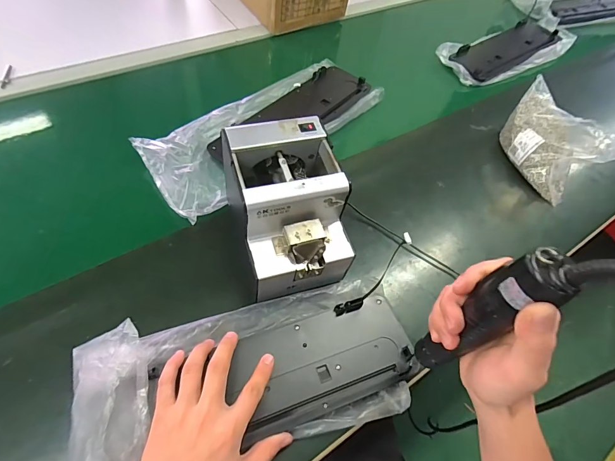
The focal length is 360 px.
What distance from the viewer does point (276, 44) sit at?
2.774ft

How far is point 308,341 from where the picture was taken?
0.436 metres

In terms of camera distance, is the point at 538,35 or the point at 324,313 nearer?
the point at 324,313

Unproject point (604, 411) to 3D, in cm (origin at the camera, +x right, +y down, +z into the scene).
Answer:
(90.2, 55.0, 111.8)

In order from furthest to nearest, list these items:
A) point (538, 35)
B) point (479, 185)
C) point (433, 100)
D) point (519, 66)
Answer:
point (433, 100) > point (538, 35) > point (519, 66) > point (479, 185)

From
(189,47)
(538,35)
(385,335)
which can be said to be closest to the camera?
(385,335)

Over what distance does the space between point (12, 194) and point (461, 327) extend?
60.55 inches

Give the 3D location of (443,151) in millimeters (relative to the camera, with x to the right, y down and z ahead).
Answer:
(250, -147, 667)

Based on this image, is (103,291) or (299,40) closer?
(103,291)

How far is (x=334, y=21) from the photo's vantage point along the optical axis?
875 mm

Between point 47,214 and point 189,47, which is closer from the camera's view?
point 189,47

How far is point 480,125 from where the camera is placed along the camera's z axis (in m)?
0.733

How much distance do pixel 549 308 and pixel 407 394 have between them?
0.241 metres

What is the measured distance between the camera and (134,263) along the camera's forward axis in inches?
18.05

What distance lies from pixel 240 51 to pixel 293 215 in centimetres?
79.3

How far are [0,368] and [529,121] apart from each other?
0.860 metres

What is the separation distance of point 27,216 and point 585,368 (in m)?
2.121

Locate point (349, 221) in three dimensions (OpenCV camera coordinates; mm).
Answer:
(65, -15, 563)

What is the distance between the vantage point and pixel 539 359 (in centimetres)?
25.5

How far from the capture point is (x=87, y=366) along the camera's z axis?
36.2 cm

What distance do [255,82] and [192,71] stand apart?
0.227 metres

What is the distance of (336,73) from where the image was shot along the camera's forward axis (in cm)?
74.4

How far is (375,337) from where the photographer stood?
45.2 centimetres
